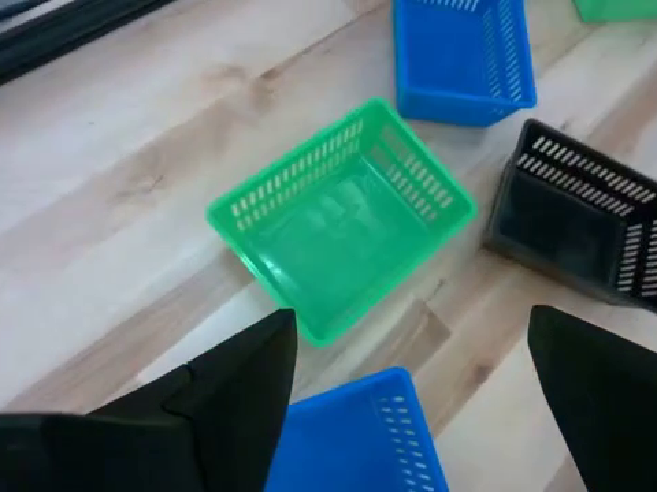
If the camera pans left, does the blue basket located at <464, 59> leave the frame later or earlier than whatever is at the centre right now? Answer: Earlier.
Say someone nudges the blue basket located at <464, 59> straight away from the middle of the picture. Would it slide right or left? Answer: Right.
